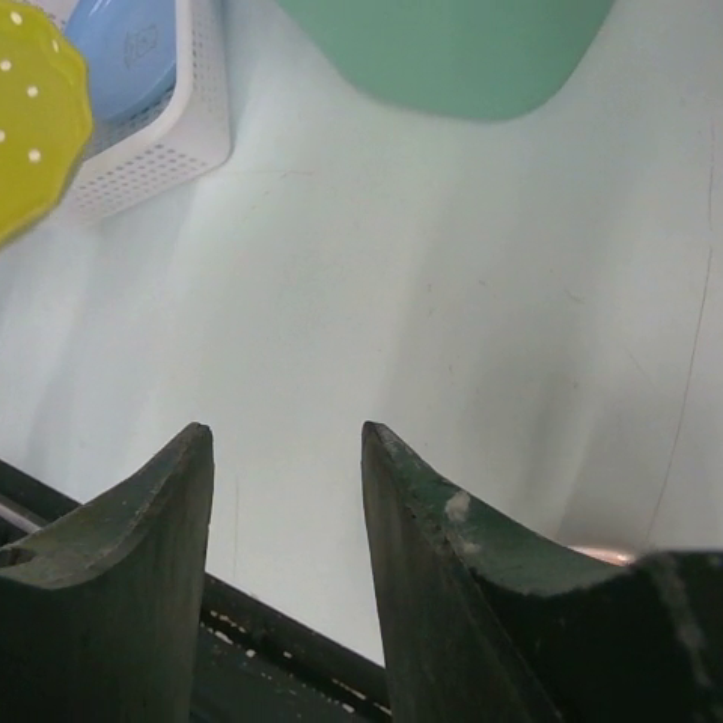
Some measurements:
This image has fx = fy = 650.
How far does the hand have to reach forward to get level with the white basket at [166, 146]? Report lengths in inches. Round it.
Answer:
14 inches
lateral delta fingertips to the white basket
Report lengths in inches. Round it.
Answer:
4 inches left
